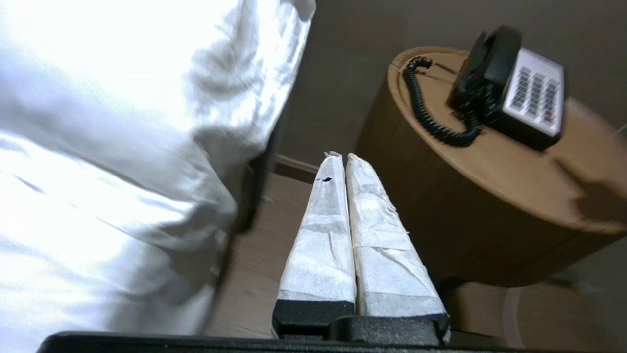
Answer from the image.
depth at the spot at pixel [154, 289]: 26.1 cm.
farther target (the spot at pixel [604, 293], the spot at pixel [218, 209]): The spot at pixel [604, 293].
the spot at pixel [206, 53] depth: 28.6 cm.
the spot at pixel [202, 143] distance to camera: 27.6 cm.
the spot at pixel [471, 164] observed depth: 37.0 cm.
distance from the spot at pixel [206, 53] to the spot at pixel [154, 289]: 21.1 cm.
